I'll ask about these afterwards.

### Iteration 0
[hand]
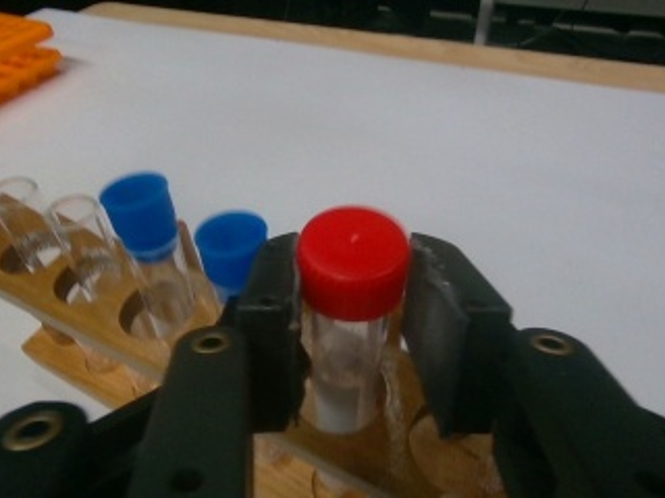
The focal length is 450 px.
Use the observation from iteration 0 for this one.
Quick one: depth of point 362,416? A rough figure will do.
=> roughly 4 inches

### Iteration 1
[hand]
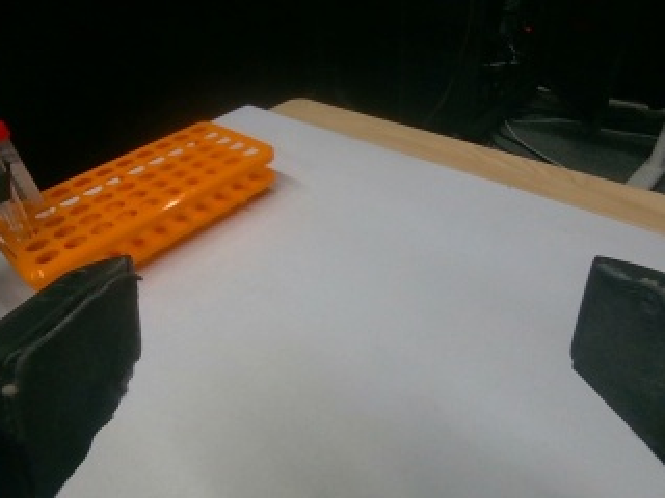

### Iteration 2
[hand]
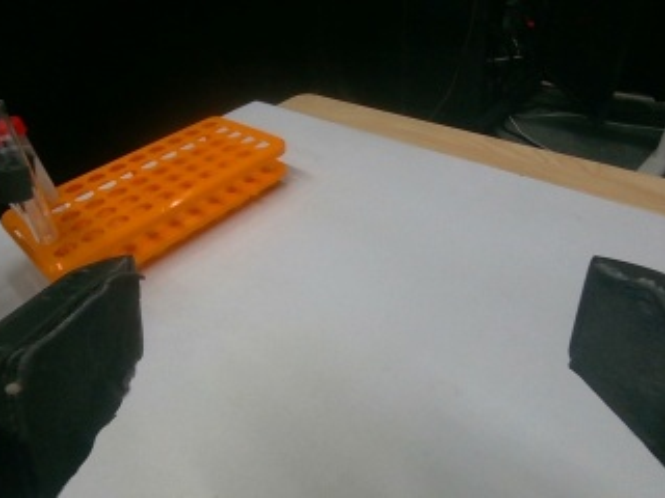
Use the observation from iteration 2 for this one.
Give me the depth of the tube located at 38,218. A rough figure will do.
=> roughly 13 inches
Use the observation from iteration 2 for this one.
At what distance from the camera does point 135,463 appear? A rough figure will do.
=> roughly 10 inches
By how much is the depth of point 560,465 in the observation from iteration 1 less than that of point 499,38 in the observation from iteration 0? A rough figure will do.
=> 64 inches
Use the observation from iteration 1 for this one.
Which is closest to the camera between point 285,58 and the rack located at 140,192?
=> the rack located at 140,192
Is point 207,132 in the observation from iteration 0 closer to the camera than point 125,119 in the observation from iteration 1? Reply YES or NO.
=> YES
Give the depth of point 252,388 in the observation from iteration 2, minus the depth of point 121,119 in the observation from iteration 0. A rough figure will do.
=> -4 inches
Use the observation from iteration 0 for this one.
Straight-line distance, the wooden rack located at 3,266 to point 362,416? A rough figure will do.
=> roughly 5 inches
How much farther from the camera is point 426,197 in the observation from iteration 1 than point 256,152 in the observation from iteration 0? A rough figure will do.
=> 4 inches
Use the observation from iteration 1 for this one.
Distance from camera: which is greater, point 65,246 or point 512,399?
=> point 65,246
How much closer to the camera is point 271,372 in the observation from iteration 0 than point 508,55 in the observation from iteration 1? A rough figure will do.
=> 68 inches
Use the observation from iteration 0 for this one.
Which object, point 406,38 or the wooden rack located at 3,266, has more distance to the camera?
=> point 406,38
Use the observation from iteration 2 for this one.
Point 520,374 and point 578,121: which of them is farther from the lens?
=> point 578,121
